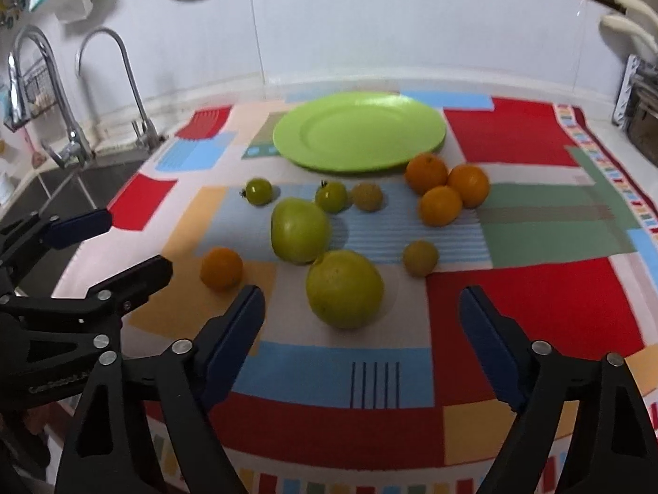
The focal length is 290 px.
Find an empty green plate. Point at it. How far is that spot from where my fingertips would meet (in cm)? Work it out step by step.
Where the fingertips would meet: pixel (363, 285), depth ≈ 12.9 cm
Empty green plate: pixel (359, 131), depth ≈ 36.9 cm
Forward = object depth − fingertip depth = 36.9 − 12.9 = 24.0 cm
Right of the fingertips ≈ -0.3 cm
Down from the fingertips ≈ -13.3 cm
Straight-line distance = √(forward² + right² + down²) = √(24.0² + (-0.3)² + (-13.3)²) = 27.4 cm
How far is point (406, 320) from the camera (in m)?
0.180
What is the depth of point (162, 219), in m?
0.263
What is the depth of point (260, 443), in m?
0.117
